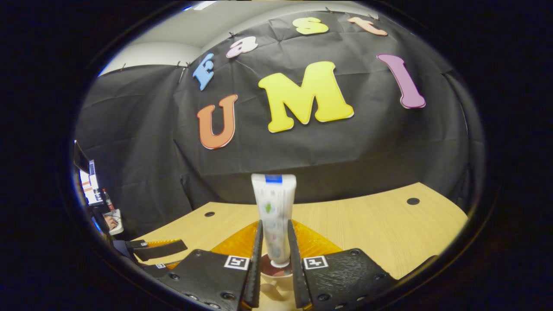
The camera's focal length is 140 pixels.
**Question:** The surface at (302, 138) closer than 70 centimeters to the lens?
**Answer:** yes

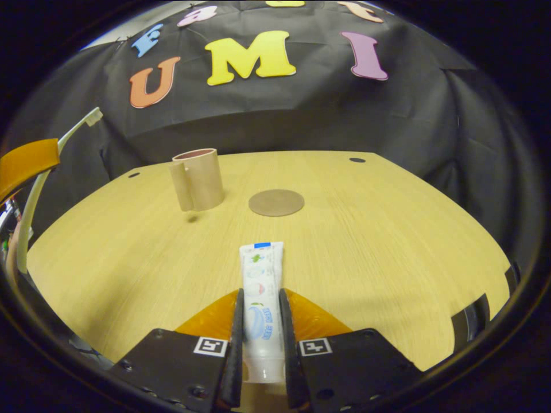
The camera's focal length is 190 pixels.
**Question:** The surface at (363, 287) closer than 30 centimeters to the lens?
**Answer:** yes

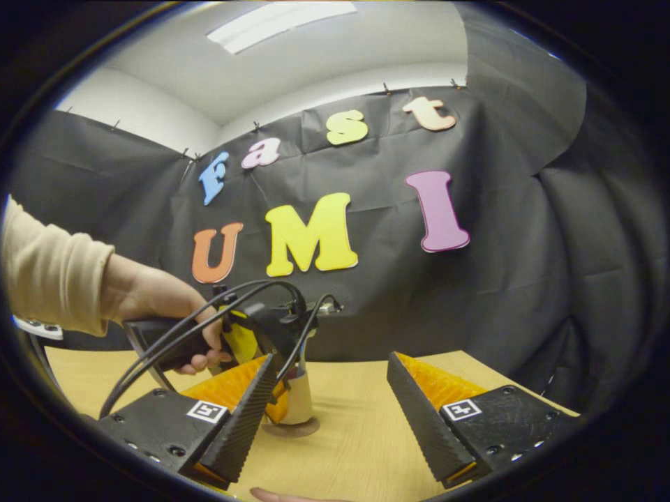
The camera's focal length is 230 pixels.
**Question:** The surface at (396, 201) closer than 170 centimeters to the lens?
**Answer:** yes

